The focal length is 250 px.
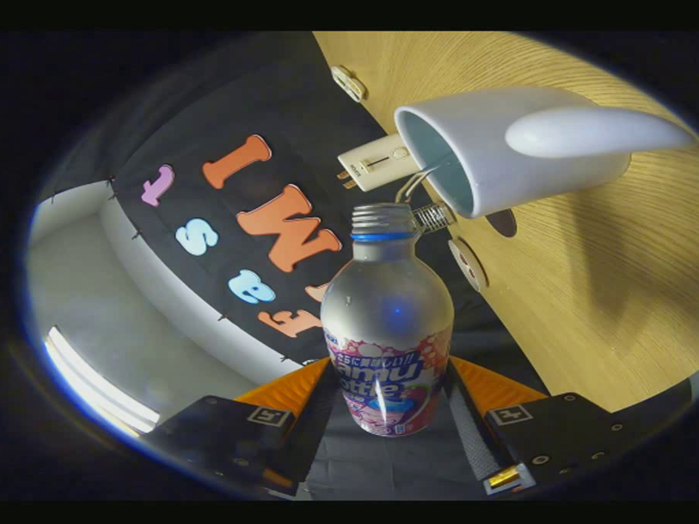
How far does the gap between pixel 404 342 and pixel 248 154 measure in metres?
0.92

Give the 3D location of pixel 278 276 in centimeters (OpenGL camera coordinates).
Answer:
(-33.0, -7.3, -112.5)

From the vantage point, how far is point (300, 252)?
104.8cm

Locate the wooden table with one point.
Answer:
(598, 298)

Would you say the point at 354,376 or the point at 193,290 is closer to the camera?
the point at 354,376

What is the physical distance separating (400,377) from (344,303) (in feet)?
0.15

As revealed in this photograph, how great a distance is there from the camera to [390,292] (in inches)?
3.90

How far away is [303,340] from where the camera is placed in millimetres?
1424

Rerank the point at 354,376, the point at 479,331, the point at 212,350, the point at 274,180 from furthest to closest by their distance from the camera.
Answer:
the point at 212,350 > the point at 479,331 > the point at 274,180 > the point at 354,376

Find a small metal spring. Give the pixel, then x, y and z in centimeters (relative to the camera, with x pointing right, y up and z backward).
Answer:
(432, 217), at (22.3, 14.3, -65.2)

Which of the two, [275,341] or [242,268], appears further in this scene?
[275,341]

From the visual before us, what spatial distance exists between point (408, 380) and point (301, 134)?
0.88 m

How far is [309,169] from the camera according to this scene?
829 millimetres

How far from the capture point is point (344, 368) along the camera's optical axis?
11.0cm

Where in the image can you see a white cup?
(499, 155)

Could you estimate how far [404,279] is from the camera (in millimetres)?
102

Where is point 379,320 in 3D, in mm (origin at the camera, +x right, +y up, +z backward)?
(12, -26, -96)

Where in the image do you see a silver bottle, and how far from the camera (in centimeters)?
(387,312), 9.6 centimeters

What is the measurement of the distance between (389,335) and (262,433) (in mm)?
66

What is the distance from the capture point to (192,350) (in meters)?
1.58

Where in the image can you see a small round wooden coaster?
(469, 264)

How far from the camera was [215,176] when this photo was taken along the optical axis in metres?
0.82
